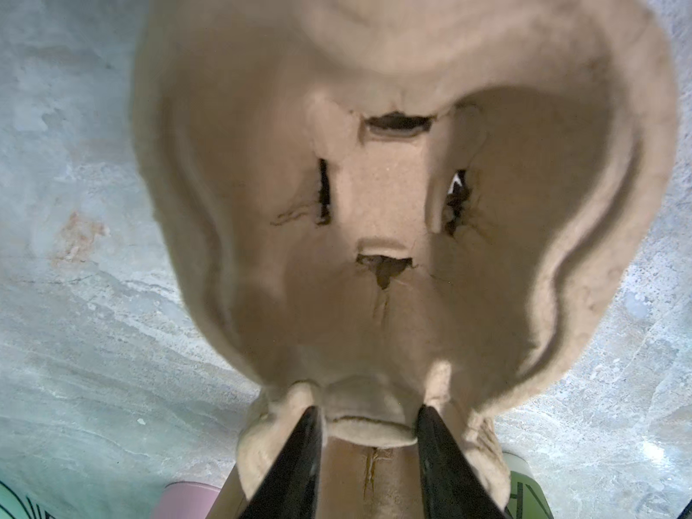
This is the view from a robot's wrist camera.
What's the 3D distance the point at x=365, y=142 to the point at x=441, y=397? I need it in centimetres. Leave out the unit.
8.5
Say how far the point at x=677, y=296 is from the point at x=109, y=402. I need it in centimetres. Leave out the unit.
40.5
How much distance separates the camera from the point at x=365, y=142? I need it in centimetres. Leave out the unit.
9.8
So how far away from us is the point at x=340, y=401 in this picture? I need it in centimetres. Leave out the unit.
9.8
Depth estimate for the point at x=109, y=402, please. I need it in centimetres. Leave out the unit.
26.8
Distance from camera to the point at x=441, y=397: does it exceed 6 cm?
yes
Need to know if the point at x=683, y=486 is further from the camera than the point at x=677, y=296.
yes
